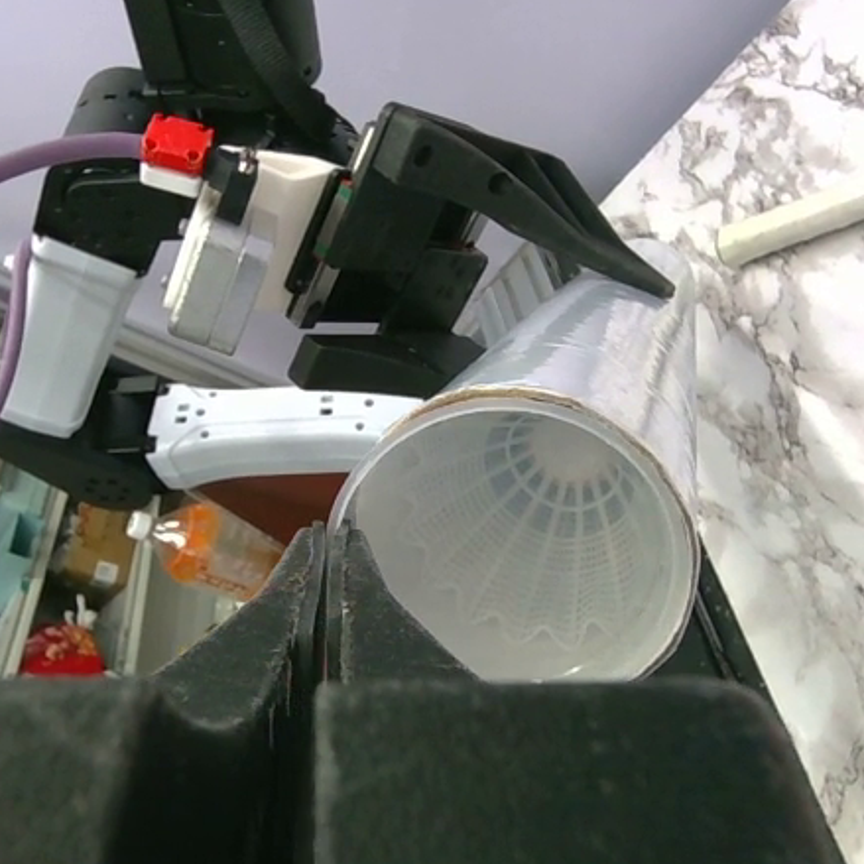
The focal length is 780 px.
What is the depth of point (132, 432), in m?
0.54
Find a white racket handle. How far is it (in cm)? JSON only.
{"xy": [853, 207], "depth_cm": 44.5}
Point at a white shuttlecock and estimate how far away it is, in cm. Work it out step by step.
Position in the image: (550, 526)
Opposite edges: (414, 420), (654, 660)
Size in pixels = √((654 − 414)² + (660 − 420)²) = 339 px
True size ≈ 7.0 cm
Distance = focal length × true size / size in pixels = 780 × 7.0 / 339 = 16.1 cm
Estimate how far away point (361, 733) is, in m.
0.03
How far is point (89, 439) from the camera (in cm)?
52.9
